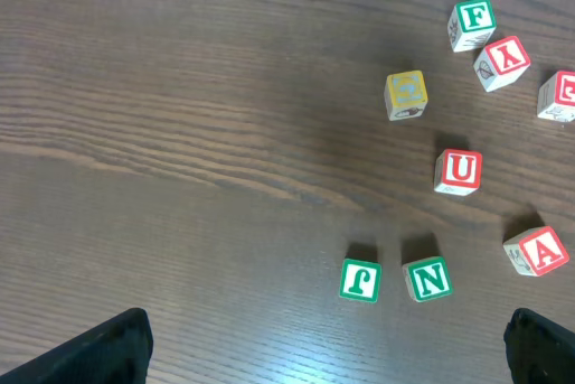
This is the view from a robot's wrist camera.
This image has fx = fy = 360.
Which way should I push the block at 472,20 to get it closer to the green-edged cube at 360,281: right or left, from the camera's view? left
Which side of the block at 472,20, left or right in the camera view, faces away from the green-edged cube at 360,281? right
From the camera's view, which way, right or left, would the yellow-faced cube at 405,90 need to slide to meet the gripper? left
